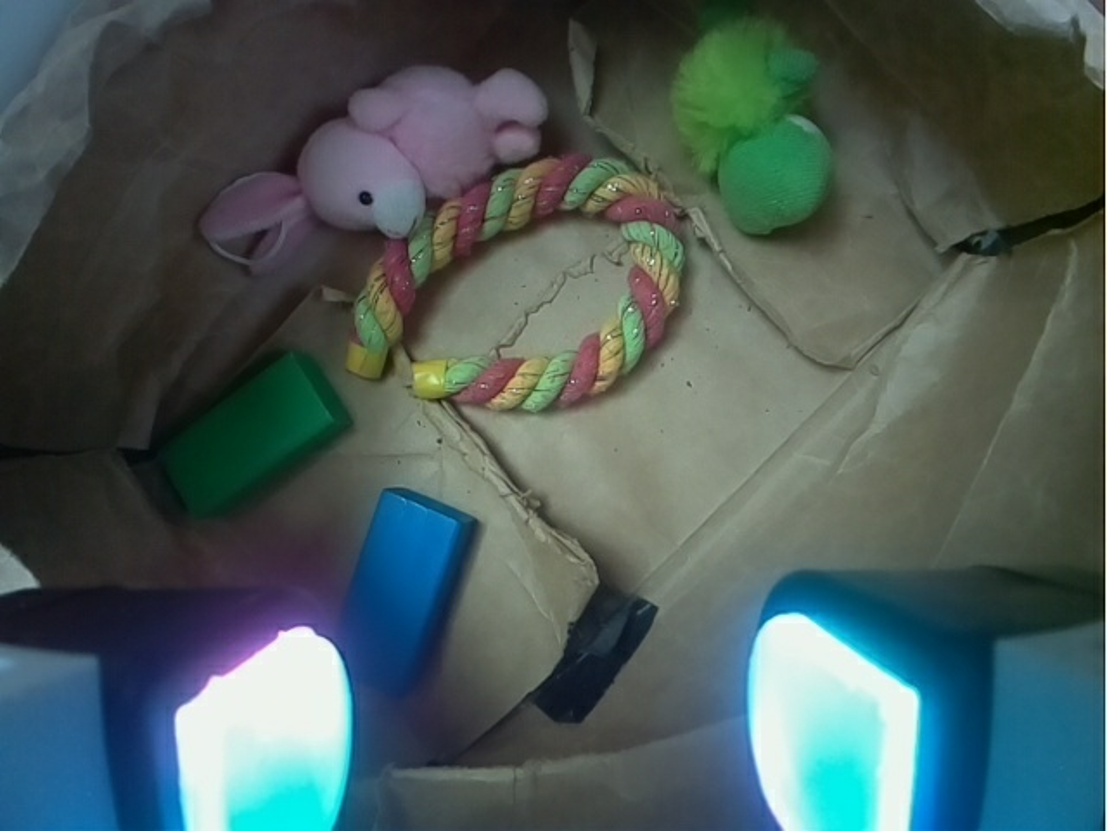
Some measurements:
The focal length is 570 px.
Compute the norm of the vector from the pink plush bunny at (407,156) to the green plush toy at (753,123).
[A] 31.9 cm [B] 11.7 cm [C] 7.1 cm [D] 19.3 cm
B
What's the dark green block at (253,431)'s width?
[A] 3.6 cm [B] 6.6 cm
A
How long do you think the dark green block at (253,431) is?
[A] 12.8 cm [B] 7.1 cm
B
